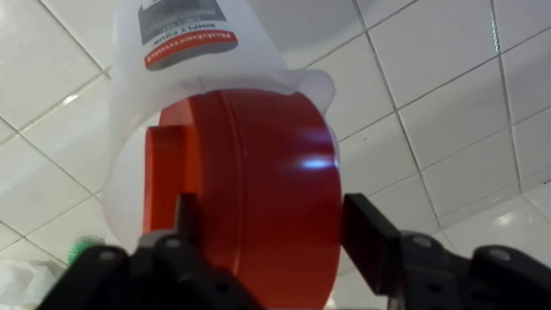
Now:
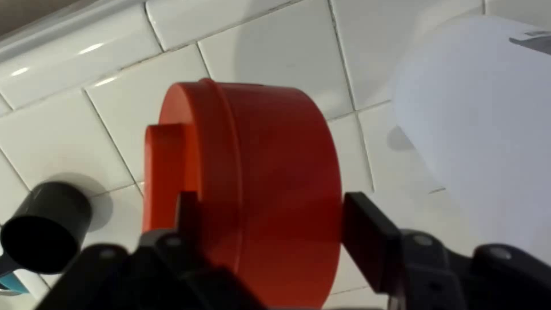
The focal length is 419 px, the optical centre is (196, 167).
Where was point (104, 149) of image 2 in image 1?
out of view
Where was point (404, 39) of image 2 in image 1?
out of view
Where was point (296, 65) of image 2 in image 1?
[27, 43]
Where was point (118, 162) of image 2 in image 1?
out of view
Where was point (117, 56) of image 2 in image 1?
out of view
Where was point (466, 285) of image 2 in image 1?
on the gripper
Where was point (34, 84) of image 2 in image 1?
out of view
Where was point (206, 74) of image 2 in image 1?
out of view
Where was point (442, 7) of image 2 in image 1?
out of view
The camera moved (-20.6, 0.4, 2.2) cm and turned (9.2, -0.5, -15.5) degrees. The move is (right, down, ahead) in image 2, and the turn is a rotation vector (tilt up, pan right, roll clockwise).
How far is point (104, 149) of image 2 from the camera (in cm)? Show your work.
Same point in image 1: out of view, so can't triangulate
Depth by eye ≈ 41.8 cm
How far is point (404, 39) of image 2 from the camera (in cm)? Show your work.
Same point in image 1: out of view, so can't triangulate
Depth by eye ≈ 34.9 cm
